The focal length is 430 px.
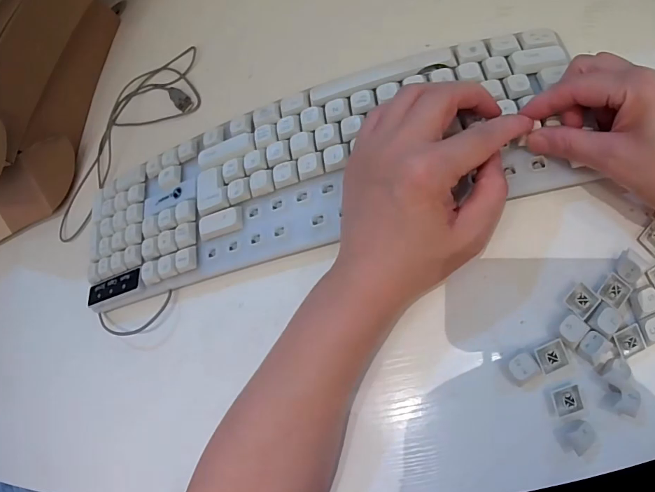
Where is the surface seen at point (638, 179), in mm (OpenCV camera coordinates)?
(154, -39, 174)

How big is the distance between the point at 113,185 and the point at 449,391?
0.339 meters

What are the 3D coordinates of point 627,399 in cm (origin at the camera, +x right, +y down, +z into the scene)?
(16.5, 8.3, 18.5)

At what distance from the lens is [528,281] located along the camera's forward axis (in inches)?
9.30

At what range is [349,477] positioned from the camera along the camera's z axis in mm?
248

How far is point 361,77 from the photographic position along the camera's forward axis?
0.968ft

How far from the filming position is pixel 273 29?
1.227ft

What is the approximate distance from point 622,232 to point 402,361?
0.529 feet

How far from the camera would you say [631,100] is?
0.164 meters

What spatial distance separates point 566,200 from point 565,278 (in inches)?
1.98

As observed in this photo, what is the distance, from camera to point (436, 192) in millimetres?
202

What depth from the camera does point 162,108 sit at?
39.3 cm

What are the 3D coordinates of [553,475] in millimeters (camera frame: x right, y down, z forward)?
(130, 134, 201)

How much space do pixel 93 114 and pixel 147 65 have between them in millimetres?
98

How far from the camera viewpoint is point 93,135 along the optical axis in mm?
449

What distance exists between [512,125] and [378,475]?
225mm

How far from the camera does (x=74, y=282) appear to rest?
1.249ft
